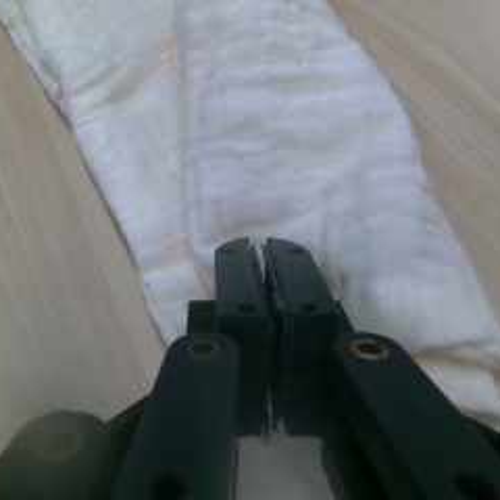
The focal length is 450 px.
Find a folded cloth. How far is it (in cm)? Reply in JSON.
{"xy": [278, 126], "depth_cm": 12.4}
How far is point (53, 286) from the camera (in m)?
0.131
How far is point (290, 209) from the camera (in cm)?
10.8
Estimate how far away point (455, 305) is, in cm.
8.3
